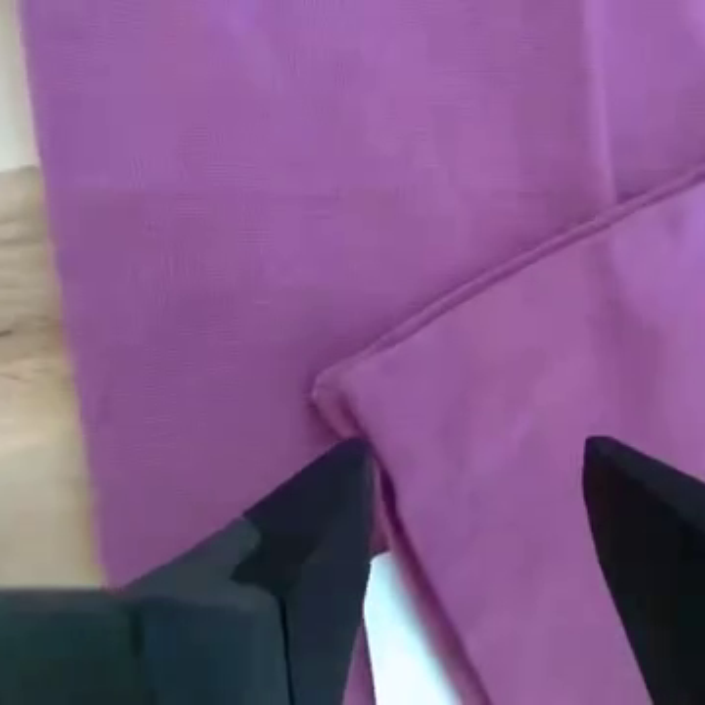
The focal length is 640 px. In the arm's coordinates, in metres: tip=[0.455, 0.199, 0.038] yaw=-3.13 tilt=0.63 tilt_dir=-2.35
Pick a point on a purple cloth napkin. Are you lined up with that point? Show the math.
Purple cloth napkin: pixel (447, 222)
Going straight down, the gripper lands at: (421, 459)
Error right in the image ≈ 0.008 m
Error up in the image ≈ 0.052 m
Image right, in the arm's axes = (cos(yaw), sin(yaw)) = (cos(-3.13), sin(-3.13)) = (-1.000, -0.012)
Image up, in the arm's axes = (-sin(yaw), cos(yaw)) = (0.012, -1.000)
Move = error right × image right + error up × image up = 0.008 × (-1.000, -0.012) + 0.052 × (0.012, -1.000) = (-0.007, -0.052) m
New position = tip + move = (0.455, 0.199) + (-0.007, -0.052) = (0.448, 0.147) m
Distance to move = √((-0.007)² + (-0.052)²) = 0.052 m
Lined up (within 0.02 m)? 0.052 ≥ 0.02, so no
